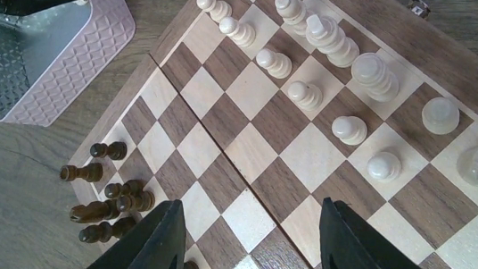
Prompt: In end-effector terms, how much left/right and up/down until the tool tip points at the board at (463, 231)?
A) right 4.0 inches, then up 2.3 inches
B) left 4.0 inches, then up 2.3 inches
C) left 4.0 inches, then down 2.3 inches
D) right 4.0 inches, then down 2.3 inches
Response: D

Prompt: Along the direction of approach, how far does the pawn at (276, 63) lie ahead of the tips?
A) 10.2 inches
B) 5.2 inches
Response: B

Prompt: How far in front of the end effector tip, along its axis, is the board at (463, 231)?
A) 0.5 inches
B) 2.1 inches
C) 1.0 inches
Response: B

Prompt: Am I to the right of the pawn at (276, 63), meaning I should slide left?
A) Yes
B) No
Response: B

